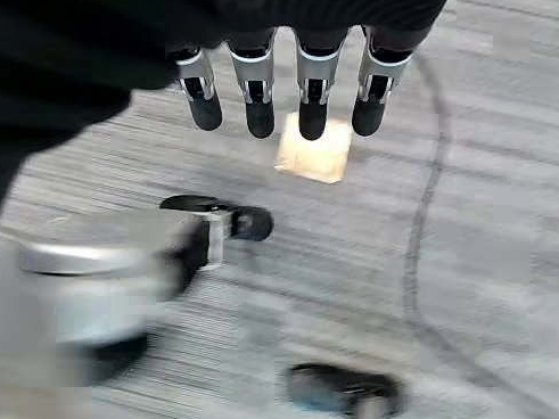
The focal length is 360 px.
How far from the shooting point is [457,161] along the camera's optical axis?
0.61 meters

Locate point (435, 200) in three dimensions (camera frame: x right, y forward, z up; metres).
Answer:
(0.271, 0.613, 0.015)

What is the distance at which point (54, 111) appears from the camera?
0.08m

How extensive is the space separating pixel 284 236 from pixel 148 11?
1.897 feet

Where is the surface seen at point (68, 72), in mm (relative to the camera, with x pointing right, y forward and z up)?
(-45, 78, 29)

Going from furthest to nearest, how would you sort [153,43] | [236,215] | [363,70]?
1. [236,215]
2. [363,70]
3. [153,43]

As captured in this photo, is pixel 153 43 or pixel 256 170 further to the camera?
pixel 256 170

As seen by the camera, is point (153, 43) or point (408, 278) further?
point (408, 278)

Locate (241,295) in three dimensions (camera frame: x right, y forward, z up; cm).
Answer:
(-6.6, 64.1, -15.2)

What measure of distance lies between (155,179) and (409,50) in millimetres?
613

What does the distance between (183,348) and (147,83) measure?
64.0cm

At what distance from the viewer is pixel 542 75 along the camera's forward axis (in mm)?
611

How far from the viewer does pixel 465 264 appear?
601 mm

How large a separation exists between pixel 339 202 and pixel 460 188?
207 millimetres

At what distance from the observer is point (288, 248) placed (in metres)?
0.64

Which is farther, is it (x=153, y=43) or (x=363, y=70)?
(x=363, y=70)

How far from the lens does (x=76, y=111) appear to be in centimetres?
8.5

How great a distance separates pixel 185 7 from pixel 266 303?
60.5cm

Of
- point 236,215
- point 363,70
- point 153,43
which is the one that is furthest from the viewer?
point 236,215

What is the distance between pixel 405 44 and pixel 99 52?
0.08m

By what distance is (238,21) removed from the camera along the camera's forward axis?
0.243 feet

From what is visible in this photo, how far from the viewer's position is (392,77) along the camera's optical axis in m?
0.14

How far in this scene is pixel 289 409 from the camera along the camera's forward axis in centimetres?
61.7
